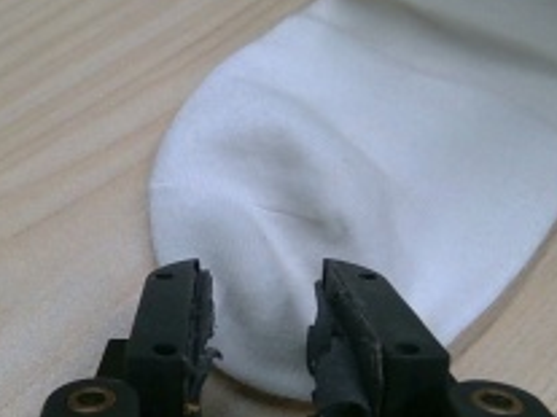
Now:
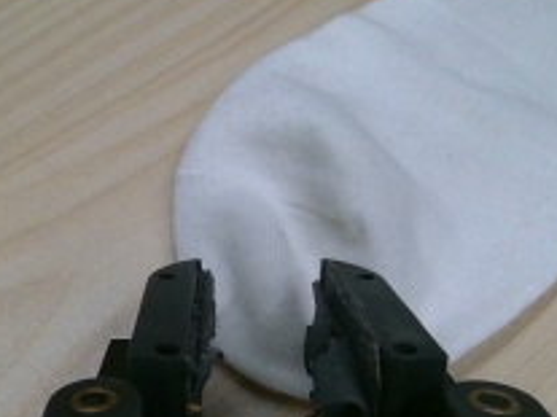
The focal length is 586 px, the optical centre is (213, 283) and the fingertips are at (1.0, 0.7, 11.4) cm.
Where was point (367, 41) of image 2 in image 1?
[319, 40]
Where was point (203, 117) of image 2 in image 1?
[168, 127]
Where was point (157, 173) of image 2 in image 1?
[123, 188]
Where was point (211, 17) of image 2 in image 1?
[164, 32]
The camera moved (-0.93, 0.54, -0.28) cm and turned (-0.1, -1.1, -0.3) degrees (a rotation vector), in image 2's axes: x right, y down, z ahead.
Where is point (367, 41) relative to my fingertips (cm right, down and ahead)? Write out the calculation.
Same point in image 1: (319, 40)
Lens distortion: small
With the camera's turn undone = (319, 40) rotated by (0.1, 1.1, 0.3) degrees = (332, 38)
Shift in x = 332 - 367 = -35 px
Pixels from centre = 332 - 213 = 119 px
Depth = (focal length × move right - pixels from centre × move ahead) / shift = (586 × (-0.93) - 119 × (-0.28)) / (-35) = (-544.98 - (-33.32)) / (-35) = -511.66 / (-35) = 14.6 cm
Right of the camera = (x - centre x) × depth / focal length = (367 - 213) × 14.6 / 586 = 3.8 cm
Down from the camera = (y - centre y) × depth / focal length = (41 - 283) × 14.6 / 586 = -6.0 cm
From the fingertips = (right, down, depth) - fingertips = (3.8, -6.0, 14.6) - (1.0, 0.7, 11.4) = (2.8, -6.7, 3.2) cm
Would closing now pinch that exact spot? no
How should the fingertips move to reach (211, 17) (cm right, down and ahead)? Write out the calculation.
Same point in image 1: (164, 32)
Lens distortion: small
With the camera's turn undone = (164, 32) rotated by (0.1, 1.1, 0.3) degrees = (177, 31)
Shift in x = 177 - 211 = -34 px
Pixels from centre = 177 - 213 = -36 px
Depth = (focal length × move right - pixels from centre × move ahead) / shift = (586 × (-0.93) - (-36) × (-0.28)) / (-34) = (-544.98 - 10.08) / (-34) = -555.06 / (-34) = 16.3 cm
Right of the camera = (x - centre x) × depth / focal length = (211 - 213) × 16.3 / 586 = -0.1 cm
Down from the camera = (y - centre y) × depth / focal length = (17 - 283) × 16.3 / 586 = -7.4 cm
From the fingertips = (right, down, depth) - fingertips = (-0.1, -7.4, 16.3) - (1.0, 0.7, 11.4) = (-1.1, -8.1, 4.9) cm
Would closing now pinch that exact spot? no
